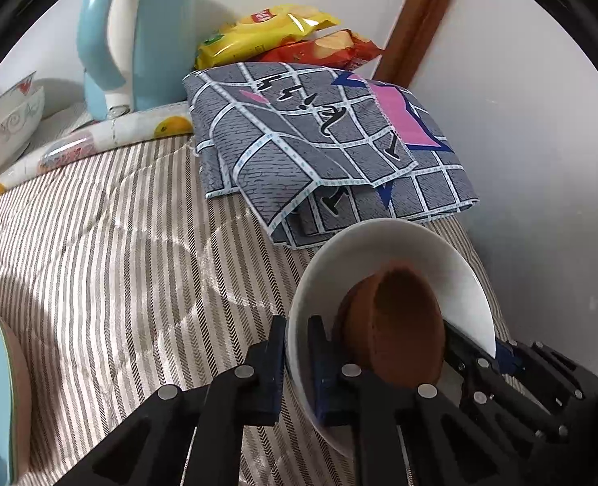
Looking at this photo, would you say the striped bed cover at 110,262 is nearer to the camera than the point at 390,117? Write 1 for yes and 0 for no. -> 1
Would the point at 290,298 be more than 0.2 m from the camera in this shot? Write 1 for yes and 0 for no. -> 0
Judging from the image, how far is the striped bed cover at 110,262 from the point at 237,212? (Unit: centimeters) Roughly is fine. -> 10 cm
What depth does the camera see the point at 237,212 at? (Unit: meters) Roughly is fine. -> 0.18 m
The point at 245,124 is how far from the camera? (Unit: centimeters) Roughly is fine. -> 14 cm
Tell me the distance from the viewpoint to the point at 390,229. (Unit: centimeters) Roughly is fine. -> 13 cm
